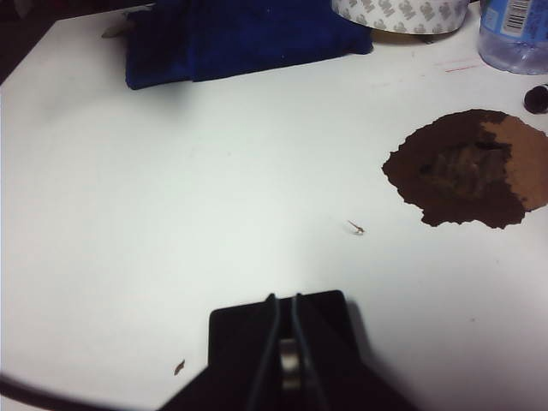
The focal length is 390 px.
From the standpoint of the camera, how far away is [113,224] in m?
0.200

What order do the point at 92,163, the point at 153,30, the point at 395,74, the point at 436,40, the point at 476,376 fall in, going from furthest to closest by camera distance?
the point at 153,30
the point at 436,40
the point at 395,74
the point at 92,163
the point at 476,376

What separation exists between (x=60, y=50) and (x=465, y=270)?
38.6 cm

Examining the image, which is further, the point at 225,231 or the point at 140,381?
the point at 225,231

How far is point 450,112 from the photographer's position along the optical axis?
0.791 ft

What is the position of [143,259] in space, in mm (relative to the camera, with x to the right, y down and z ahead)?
(-63, 25, 183)

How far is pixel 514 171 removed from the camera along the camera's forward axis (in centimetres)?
20.3

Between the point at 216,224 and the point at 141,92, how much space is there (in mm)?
155

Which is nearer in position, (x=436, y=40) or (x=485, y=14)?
(x=485, y=14)

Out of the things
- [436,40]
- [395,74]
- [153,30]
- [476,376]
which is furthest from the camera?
[153,30]

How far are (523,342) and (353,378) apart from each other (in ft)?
0.379

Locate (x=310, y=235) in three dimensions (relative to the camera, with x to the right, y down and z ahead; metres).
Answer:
(0.015, 0.014, 0.183)

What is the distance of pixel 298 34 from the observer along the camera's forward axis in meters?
0.305

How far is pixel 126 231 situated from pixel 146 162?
55mm

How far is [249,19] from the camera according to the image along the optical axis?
1.042 feet

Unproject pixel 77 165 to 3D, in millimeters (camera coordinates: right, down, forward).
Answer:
(-124, -24, 241)

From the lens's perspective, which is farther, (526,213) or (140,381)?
(526,213)

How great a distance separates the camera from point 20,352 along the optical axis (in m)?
0.156

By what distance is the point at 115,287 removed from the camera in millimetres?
173

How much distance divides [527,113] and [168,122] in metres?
0.225

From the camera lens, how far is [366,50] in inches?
12.01

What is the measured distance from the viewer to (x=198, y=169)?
22.4 cm
